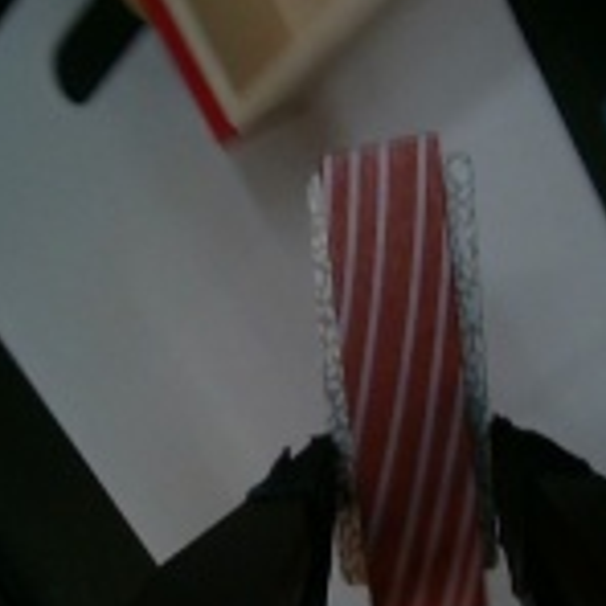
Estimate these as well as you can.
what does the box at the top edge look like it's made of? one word wood
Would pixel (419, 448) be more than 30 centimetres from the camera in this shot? no
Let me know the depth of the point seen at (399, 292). roughly 12.8 centimetres
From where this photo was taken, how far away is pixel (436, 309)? roughly 12.6 centimetres
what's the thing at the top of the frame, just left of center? corner of a tan box with a red side
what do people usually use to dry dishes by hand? a dish towel
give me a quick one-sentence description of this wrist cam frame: A gripper with textured pads holds a red strip with pale stripes above a white board, with part of a red-edged tan box at the top.
